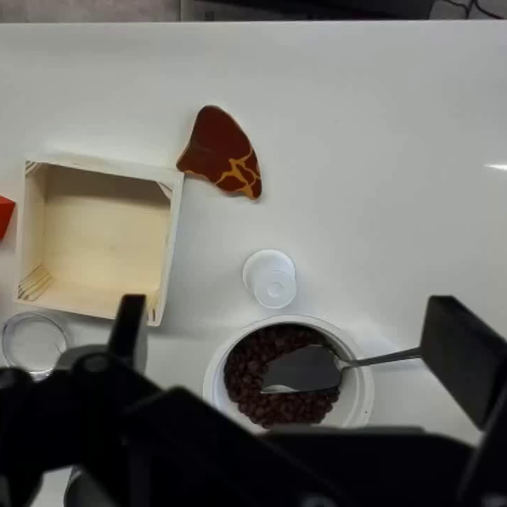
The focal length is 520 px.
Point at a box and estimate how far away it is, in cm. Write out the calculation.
Position in the image: (100, 205)
Edge pixels: (18, 226), (173, 248)
Apparent span = sqrt((173 - 18)^2 + (248 - 226)^2) = 157 px
Physical span: about 13.5 cm
Depth = focal length * physical span / apparent span = 520 * 13.5 / 157 = 44.7 cm
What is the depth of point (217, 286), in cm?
50.8
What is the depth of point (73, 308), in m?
0.498
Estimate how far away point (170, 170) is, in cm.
48.0
